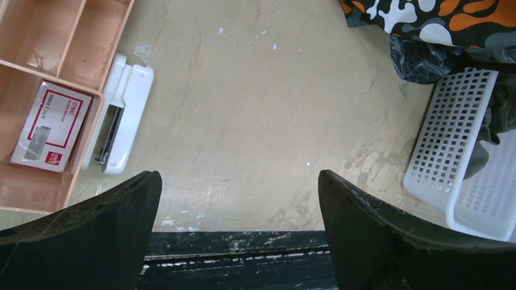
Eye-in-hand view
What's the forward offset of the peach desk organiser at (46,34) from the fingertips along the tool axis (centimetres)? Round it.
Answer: 13 cm in the pointing direction.
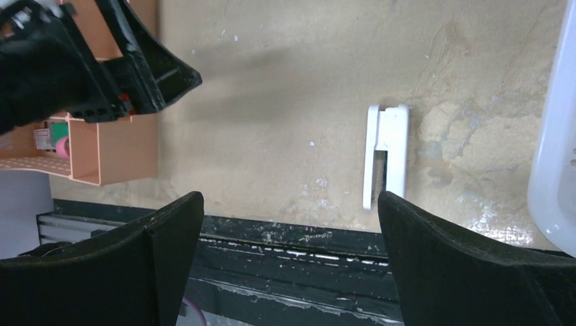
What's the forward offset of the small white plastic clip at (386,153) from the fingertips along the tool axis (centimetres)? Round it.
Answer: 11 cm in the pointing direction.
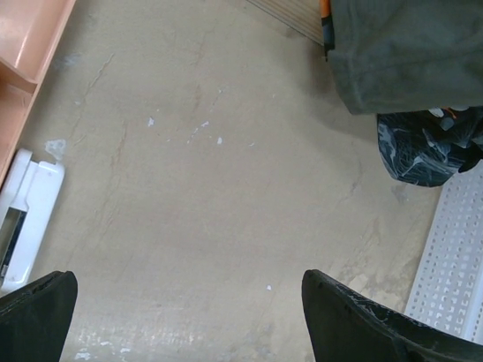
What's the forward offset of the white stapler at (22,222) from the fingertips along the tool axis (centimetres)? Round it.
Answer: 10 cm in the pointing direction.
